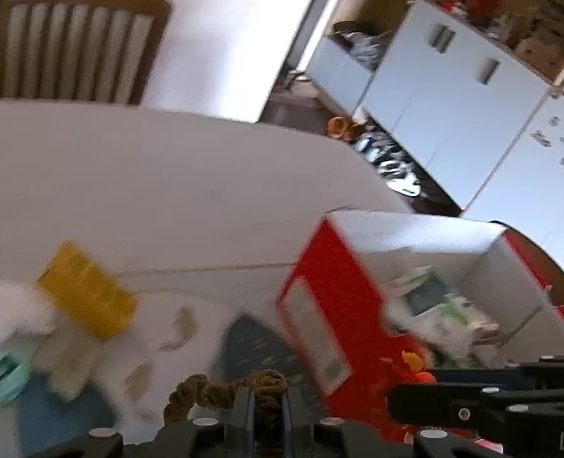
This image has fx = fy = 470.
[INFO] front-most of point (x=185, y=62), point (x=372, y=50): point (x=185, y=62)
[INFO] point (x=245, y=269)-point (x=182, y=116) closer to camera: point (x=245, y=269)
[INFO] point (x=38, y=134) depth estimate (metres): 0.477
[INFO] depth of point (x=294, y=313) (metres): 0.403
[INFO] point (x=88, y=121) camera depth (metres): 0.534
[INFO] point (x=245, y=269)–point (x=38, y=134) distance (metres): 0.288
